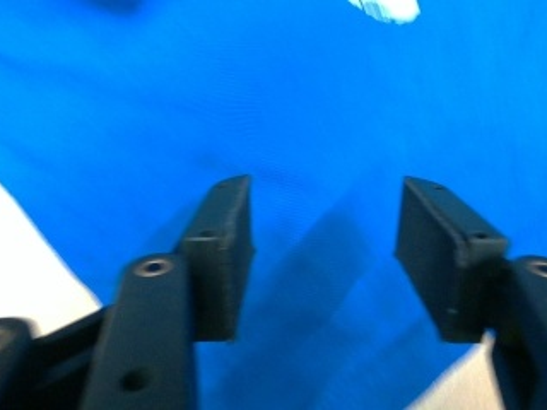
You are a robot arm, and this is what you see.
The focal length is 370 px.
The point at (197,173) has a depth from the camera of 13.3 cm.
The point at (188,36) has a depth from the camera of 13.4 cm.
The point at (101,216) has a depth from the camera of 13.0 cm.
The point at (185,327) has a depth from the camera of 6.0 cm.
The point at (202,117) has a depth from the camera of 13.4 cm.
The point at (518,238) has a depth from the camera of 14.2 cm.
